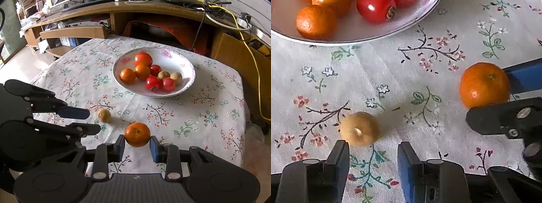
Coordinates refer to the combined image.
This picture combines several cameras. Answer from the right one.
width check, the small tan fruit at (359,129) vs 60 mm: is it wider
no

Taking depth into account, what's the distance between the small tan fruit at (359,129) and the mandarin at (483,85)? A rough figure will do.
83 mm

